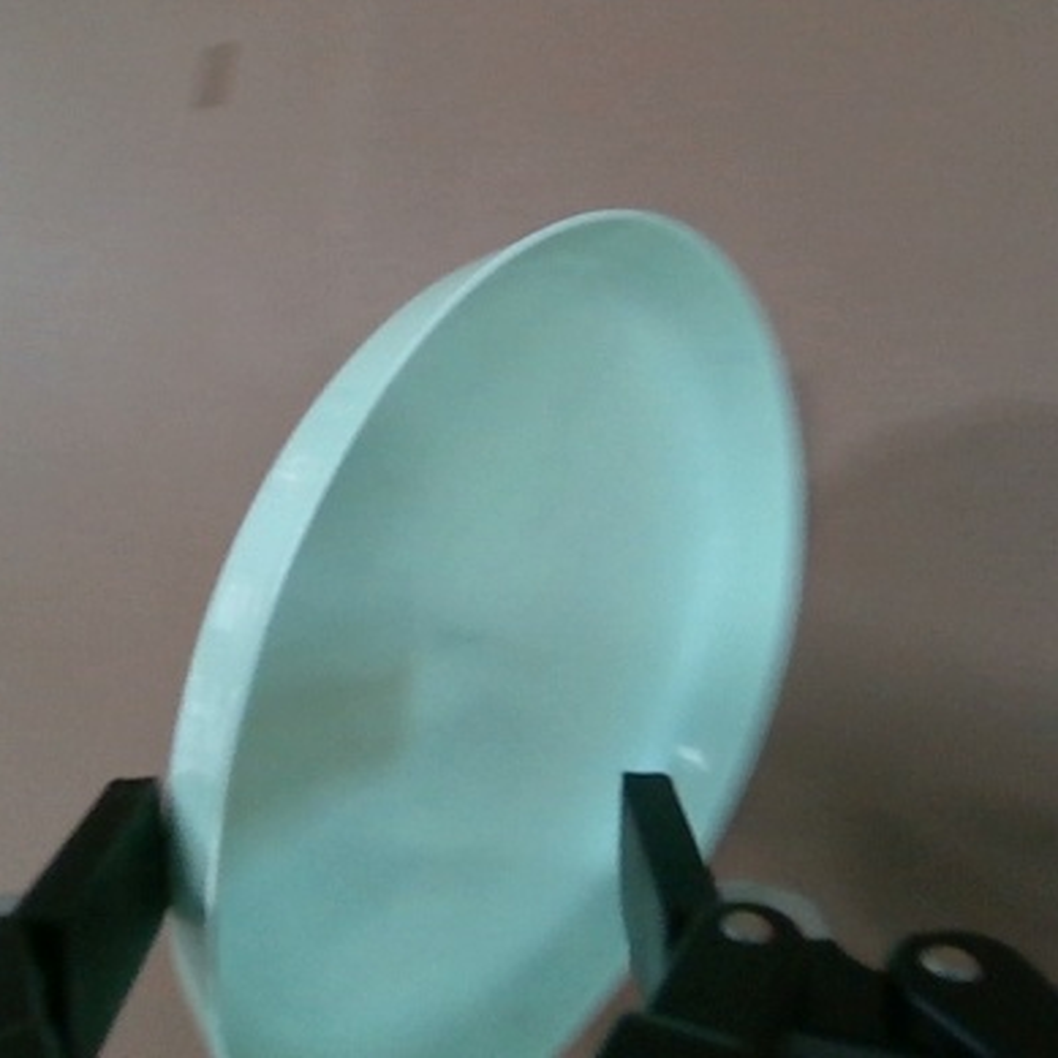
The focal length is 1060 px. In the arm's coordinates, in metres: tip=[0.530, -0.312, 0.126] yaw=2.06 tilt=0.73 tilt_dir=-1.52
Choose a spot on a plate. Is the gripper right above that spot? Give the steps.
Plate: at (504, 594)
Going straight down, the gripper lands at: (396, 815)
Gap right in the picture ~ -0.005 m (measured parallel to the ground, though from here the point appears right of the landing spot)
Gap up in the picture ~ 0.035 m
Picture right, in the arm's axes = (cos(yaw), sin(yaw)) = (cos(2.06), sin(2.06)) = (-0.470, 0.883)
Picture up, in the arm's axes = (-sin(yaw), cos(yaw)) = (-0.883, -0.470)
Move = gap right * picture right + gap up * picture up = -0.005 * (-0.470, 0.883) + 0.035 * (-0.883, -0.470) = (-0.029, -0.021) m
Target = tip + move = (0.530, -0.312) + (-0.029, -0.021) = (0.501, -0.333) m
Distance to move = sqrt((-0.029)**2 + (-0.021)**2) = 0.036 m
Lined up (within 0.02 m)? 0.036 >= 0.02, so no
